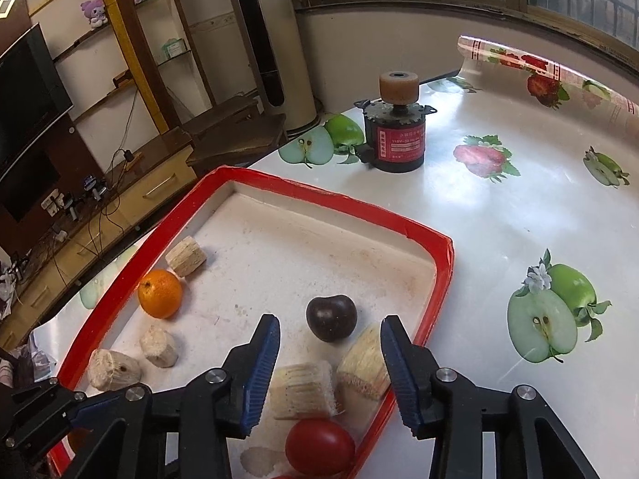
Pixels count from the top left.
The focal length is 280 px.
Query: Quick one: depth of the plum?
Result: 15cm.
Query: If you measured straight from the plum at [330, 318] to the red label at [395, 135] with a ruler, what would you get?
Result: 17cm.
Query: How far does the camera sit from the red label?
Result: 23cm.
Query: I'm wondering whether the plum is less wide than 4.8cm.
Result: Yes.
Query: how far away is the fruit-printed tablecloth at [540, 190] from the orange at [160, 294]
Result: 34cm.
